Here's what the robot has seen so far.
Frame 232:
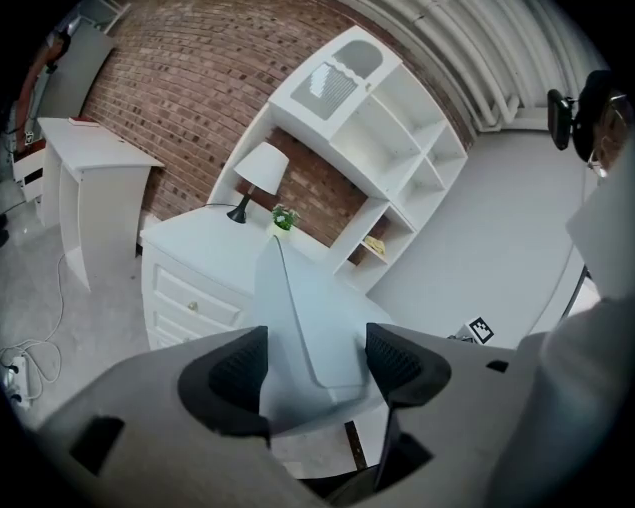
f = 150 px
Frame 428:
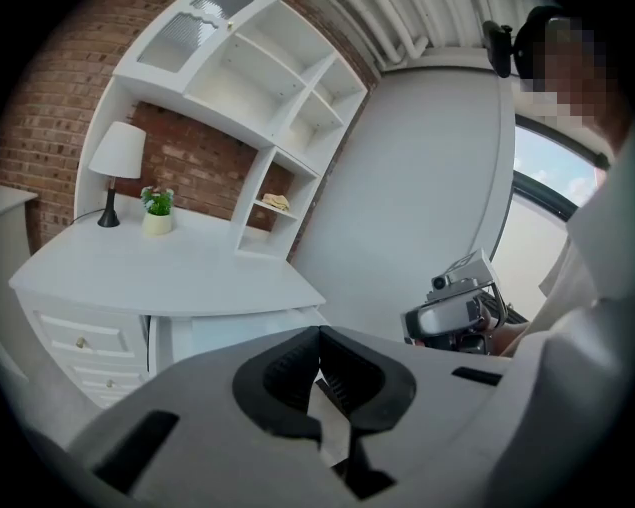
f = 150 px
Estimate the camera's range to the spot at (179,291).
30.2cm

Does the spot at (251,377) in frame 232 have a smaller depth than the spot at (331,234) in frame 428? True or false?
true

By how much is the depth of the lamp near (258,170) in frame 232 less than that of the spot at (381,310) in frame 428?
25.5cm

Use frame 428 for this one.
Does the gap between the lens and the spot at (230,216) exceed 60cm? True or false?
true

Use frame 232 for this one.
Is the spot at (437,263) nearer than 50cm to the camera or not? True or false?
false

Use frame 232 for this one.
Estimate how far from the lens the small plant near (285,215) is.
69.6cm

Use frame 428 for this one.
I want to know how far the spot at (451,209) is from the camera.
59.2cm

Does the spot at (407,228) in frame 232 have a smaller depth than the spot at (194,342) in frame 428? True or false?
false

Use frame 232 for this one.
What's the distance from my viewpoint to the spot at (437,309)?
76.4cm

